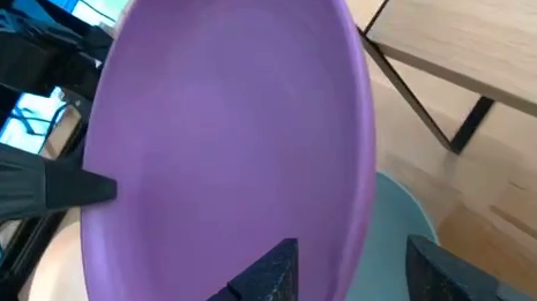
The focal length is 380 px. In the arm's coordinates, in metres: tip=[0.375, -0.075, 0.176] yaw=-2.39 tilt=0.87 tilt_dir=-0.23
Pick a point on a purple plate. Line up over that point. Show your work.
Purple plate: at (232, 132)
Going straight down, the gripper lands at: (353, 252)
Offset right in the picture ~ -0.068 m
Offset up in the picture ~ 0.065 m
Picture right, in the arm's axes = (cos(yaw), sin(yaw)) = (cos(-2.39), sin(-2.39)) = (-0.731, -0.683)
Picture up, in the arm's axes = (-sin(yaw), cos(yaw)) = (0.683, -0.731)
Move = offset right * picture right + offset up * picture up = -0.068 * (-0.731, -0.683) + 0.065 * (0.683, -0.731) = (0.094, -0.001) m
Goal = tip + move = (0.375, -0.075) + (0.094, -0.001) = (0.469, -0.076) m
Distance to move = sqrt(0.094**2 + (-0.001)**2) = 0.094 m
Already lined up (within 0.02 m)? 0.094 >= 0.02, so no
